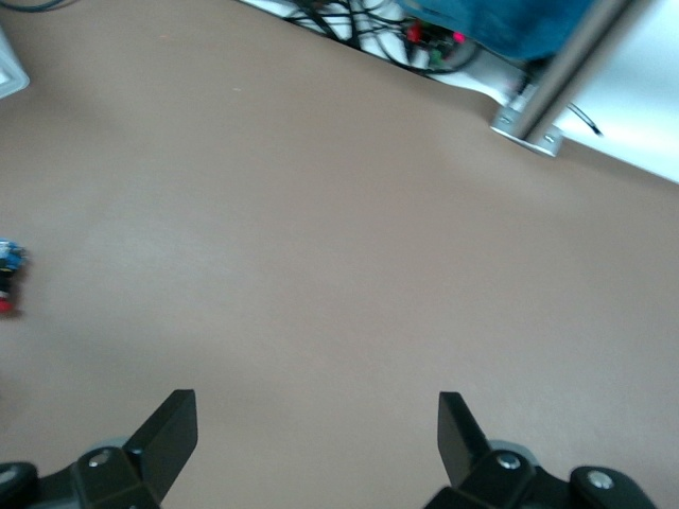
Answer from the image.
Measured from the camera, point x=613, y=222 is 19 inches away.
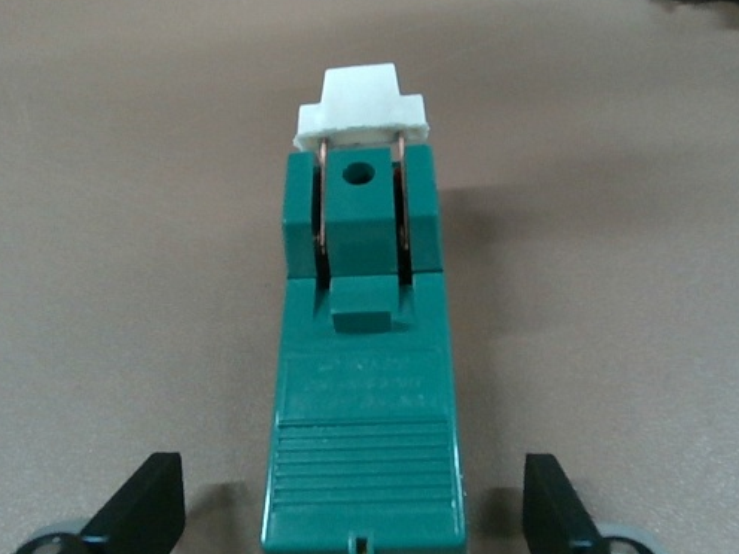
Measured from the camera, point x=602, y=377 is 6 inches away.
